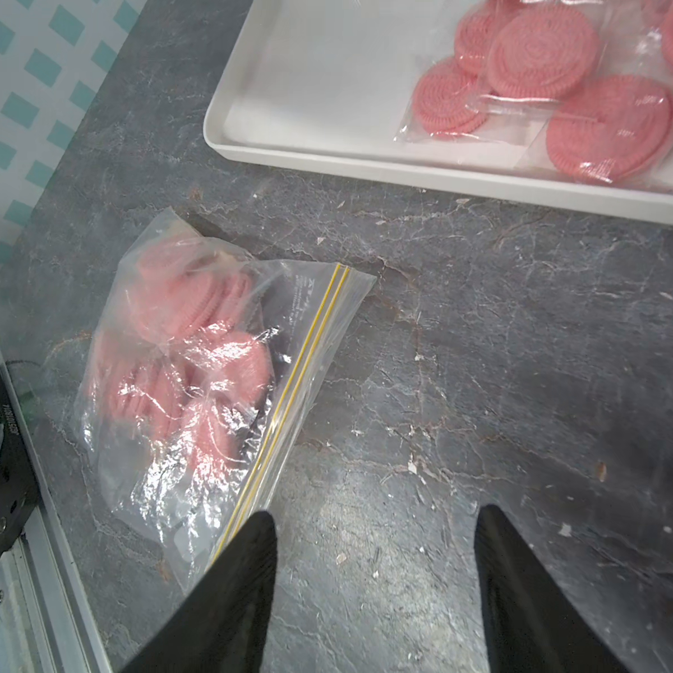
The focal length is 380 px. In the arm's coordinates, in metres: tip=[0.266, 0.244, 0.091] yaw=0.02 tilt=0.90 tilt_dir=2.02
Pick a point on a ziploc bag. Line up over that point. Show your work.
Ziploc bag: at (220, 330)
Where the gripper would land: (457, 509)
Error right in the picture ≈ -0.120 m
Error up in the picture ≈ 0.082 m
Picture right, in the arm's axes = (cos(yaw), sin(yaw)) = (cos(0.02), sin(0.02)) = (1.000, 0.020)
Picture up, in the arm's axes = (-sin(yaw), cos(yaw)) = (-0.020, 1.000)
Move = error right × picture right + error up × picture up = -0.120 × (1.000, 0.020) + 0.082 × (-0.020, 1.000) = (-0.122, 0.080) m
New position = tip + move = (0.266, 0.244) + (-0.122, 0.080) = (0.144, 0.324) m
Distance to move = √((-0.122)² + 0.080²) = 0.146 m
Lined up before the move (within 0.02 m)? 0.146 ≥ 0.02, so no
